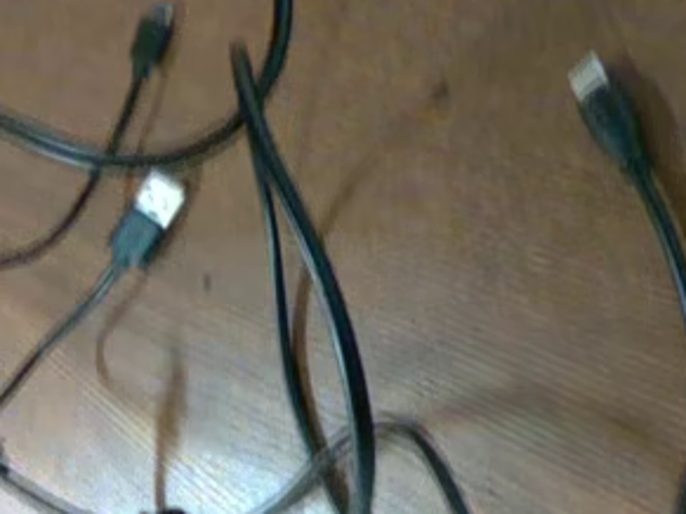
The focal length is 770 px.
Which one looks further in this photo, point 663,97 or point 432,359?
point 432,359

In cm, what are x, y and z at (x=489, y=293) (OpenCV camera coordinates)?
(3.5, 0.9, 17.8)

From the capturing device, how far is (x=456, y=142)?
0.191 metres

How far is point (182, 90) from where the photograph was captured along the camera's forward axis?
269 mm

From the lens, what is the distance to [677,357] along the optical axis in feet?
0.482

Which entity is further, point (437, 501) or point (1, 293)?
point (1, 293)

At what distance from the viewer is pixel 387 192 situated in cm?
20.3

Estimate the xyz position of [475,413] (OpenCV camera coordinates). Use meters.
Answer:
(0.031, 0.037, 0.175)

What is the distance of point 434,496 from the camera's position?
0.587ft

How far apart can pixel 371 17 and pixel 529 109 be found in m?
0.062

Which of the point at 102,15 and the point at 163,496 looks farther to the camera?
the point at 102,15

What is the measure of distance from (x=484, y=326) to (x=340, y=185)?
62 millimetres

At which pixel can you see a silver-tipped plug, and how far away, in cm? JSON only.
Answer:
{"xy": [149, 213], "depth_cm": 26.1}

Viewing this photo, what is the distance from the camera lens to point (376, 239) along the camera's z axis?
0.203m

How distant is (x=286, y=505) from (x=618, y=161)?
125mm

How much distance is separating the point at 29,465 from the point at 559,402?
21.2 centimetres

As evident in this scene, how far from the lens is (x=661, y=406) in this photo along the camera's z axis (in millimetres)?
147

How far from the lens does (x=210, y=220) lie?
248 mm
